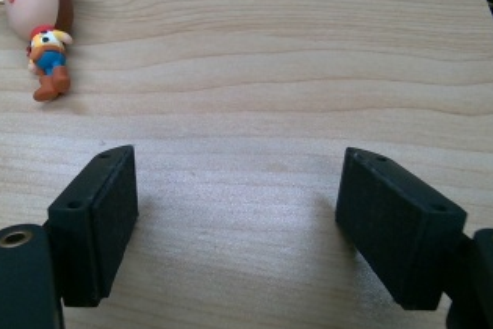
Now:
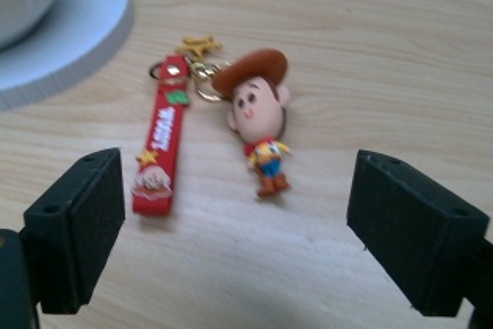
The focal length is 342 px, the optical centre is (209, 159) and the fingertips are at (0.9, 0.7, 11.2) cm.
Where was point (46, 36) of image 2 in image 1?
out of view
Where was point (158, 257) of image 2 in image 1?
out of view
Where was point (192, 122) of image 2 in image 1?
out of view
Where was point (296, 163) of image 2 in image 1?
[95, 59]
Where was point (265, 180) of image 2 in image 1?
[43, 80]
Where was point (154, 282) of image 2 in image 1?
out of view
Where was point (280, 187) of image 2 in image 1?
[61, 84]
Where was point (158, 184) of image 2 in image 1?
out of view
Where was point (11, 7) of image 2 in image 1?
out of view
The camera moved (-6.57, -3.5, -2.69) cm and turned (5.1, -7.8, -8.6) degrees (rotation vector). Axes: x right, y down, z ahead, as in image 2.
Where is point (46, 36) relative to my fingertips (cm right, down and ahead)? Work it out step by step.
In image 1: out of view, so can't triangulate
Depth: about 21.7 cm
Right of the camera = (x - centre x) * depth / focal length = (46 - 209) * 21.7 / 342 = -10.3 cm
Down from the camera = (y - centre y) * depth / focal length = (36 - 159) * 21.7 / 342 = -7.8 cm
From the fingertips = (right, down, depth) - fingertips = (-10.3, -7.8, 21.7) - (0.9, 0.7, 11.2) = (-11.2, -8.5, 10.5) cm
Would closing now pinch that exact spot? no
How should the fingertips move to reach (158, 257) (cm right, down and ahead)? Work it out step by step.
In image 1: out of view, so can't triangulate
Depth: about 14.8 cm
Right of the camera = (x - centre x) * depth / focal length = (158 - 209) * 14.8 / 342 = -2.2 cm
Down from the camera = (y - centre y) * depth / focal length = (257 - 159) * 14.8 / 342 = 4.2 cm
From the fingertips = (right, down, depth) - fingertips = (-2.2, 4.2, 14.8) - (0.9, 0.7, 11.2) = (-3.1, 3.5, 3.6) cm
Would closing now pinch that exact spot? no
